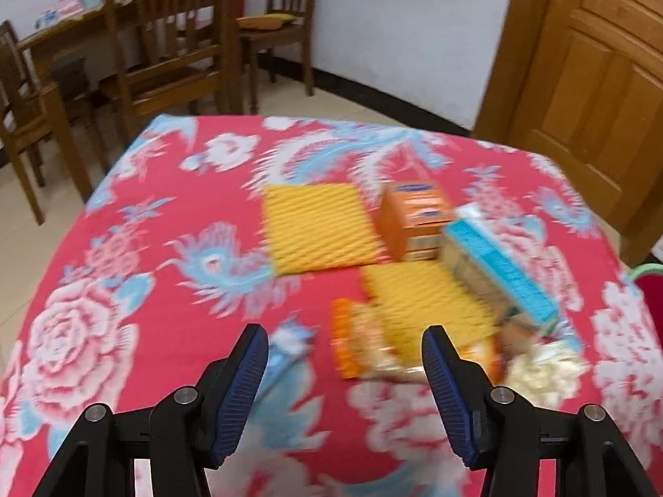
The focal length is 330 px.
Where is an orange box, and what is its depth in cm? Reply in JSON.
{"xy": [415, 210], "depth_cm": 21.6}
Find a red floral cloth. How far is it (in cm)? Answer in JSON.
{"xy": [342, 476], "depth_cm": 14.1}
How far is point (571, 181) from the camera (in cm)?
129.9
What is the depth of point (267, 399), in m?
0.167
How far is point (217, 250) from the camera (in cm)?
23.4
